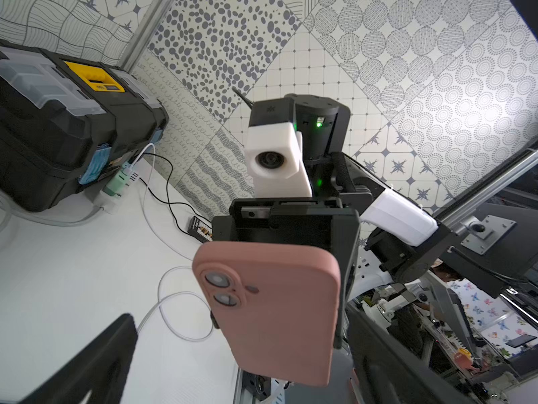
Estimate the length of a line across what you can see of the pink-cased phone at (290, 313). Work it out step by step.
True size ≈ 7.0 cm
Opposite edges: (211, 308), (336, 317)
Apparent size = √((336 − 211)² + (317 − 308)²) = 125 px
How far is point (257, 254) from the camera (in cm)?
10.7
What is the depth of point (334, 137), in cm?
24.7
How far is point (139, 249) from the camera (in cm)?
49.7
